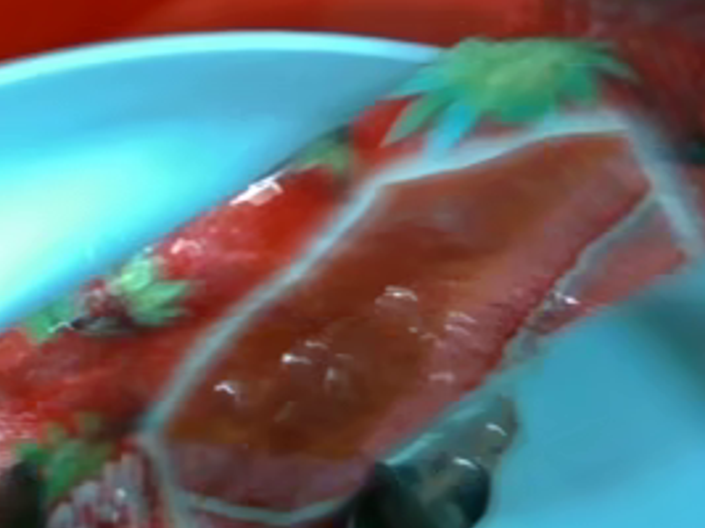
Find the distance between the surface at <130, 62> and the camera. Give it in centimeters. Approx. 7.7cm
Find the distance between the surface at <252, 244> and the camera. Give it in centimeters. Approx. 7.5cm
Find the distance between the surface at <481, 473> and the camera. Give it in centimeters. Approx. 10.5cm
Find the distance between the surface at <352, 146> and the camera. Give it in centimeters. Approx. 7.6cm
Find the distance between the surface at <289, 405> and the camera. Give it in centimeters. Approx. 7.7cm
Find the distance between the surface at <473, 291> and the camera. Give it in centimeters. Approx. 7.6cm
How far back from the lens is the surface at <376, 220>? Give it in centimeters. Approx. 7.5cm
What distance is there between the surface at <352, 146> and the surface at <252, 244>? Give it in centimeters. Approx. 1.2cm
